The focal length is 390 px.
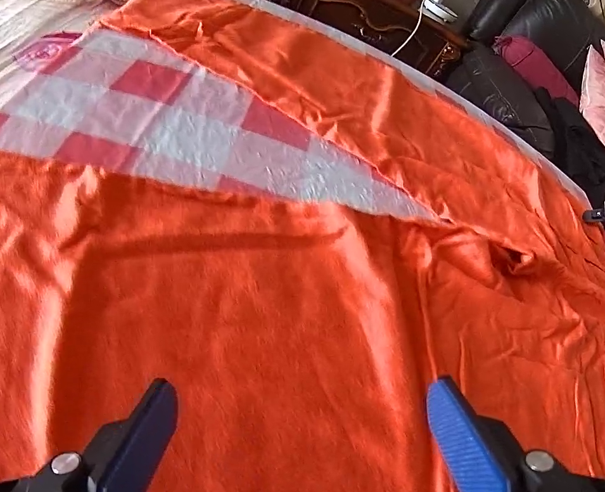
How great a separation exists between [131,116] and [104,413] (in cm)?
20.8

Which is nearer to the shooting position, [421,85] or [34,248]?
[34,248]

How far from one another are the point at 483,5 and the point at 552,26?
25.6 cm

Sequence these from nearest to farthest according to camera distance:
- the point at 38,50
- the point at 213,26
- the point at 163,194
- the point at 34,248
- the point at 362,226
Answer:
the point at 34,248
the point at 163,194
the point at 362,226
the point at 213,26
the point at 38,50

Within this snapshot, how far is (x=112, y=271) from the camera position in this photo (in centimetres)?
18.8

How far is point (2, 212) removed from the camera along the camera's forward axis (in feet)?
0.59

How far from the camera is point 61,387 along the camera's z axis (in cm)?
14.4

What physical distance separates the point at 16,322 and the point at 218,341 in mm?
106

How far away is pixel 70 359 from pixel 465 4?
1662mm

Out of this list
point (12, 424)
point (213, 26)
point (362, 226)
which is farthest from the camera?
point (213, 26)

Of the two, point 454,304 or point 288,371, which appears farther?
point 454,304

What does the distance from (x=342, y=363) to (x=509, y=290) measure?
0.588 ft

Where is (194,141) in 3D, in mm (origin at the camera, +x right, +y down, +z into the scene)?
(-78, -77, 269)

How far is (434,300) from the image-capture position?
260 mm

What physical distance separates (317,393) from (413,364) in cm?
6.7

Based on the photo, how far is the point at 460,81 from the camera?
101.7 centimetres

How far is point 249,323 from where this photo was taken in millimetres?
203

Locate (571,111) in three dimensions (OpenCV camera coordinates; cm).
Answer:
(72.8, -38.6, 84.3)

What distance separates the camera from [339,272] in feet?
0.80

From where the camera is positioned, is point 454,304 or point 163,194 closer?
point 163,194

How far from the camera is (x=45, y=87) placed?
247 millimetres

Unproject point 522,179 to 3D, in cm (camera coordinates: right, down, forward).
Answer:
(28.4, -9.2, 44.6)

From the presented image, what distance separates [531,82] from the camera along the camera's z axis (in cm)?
93.3
